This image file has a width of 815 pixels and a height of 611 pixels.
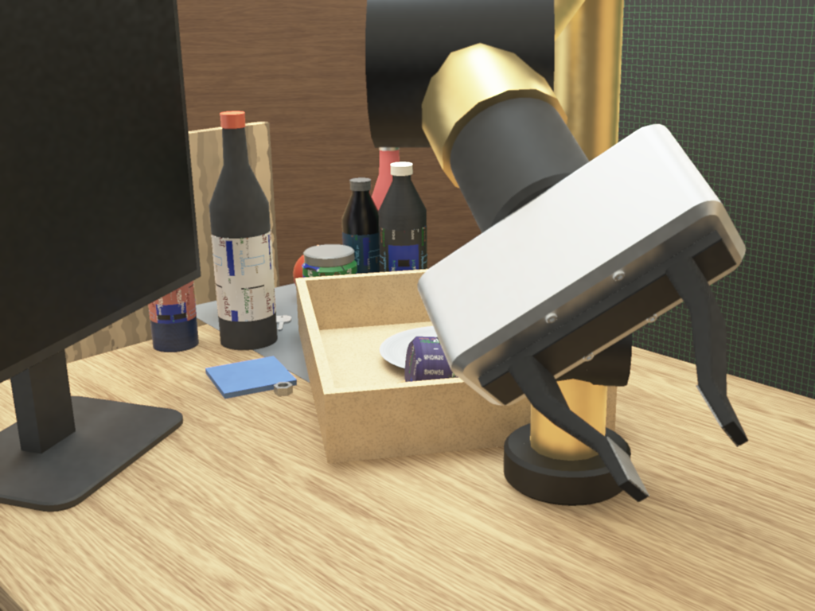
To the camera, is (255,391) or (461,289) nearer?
(461,289)

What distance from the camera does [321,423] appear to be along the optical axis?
1.049 metres

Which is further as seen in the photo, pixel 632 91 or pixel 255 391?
pixel 632 91

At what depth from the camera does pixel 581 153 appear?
484 mm

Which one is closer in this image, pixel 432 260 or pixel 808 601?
pixel 808 601

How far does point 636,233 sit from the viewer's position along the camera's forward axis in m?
0.422

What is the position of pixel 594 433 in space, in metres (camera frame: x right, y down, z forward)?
(0.076, 0.052, 0.411)

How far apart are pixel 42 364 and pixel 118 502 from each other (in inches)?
6.70

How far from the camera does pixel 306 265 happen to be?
4.532 feet

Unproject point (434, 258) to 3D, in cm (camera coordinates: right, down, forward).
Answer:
(11.0, -19.0, 402.8)

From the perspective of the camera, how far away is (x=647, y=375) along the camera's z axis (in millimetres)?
1200

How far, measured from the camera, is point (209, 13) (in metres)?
3.712

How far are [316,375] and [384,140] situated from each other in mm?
543

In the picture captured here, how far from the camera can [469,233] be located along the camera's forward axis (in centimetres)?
399.9

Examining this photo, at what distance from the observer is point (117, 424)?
1.073 meters

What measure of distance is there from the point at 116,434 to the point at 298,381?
0.776ft

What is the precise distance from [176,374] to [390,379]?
267 mm
